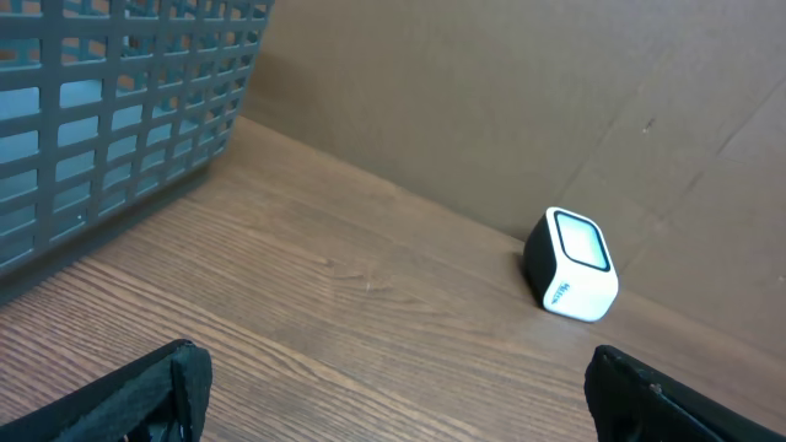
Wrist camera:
The scanner @ <574, 265> width? Round it.
Answer: 12 centimetres.
In terms of depth, which comes first from the camera: the basket @ <111, 111> or the scanner @ <574, 265>?
Answer: The basket.
Any idea how far the basket @ <111, 111> is from the scanner @ <574, 265>? Round it.
Answer: 46 centimetres.
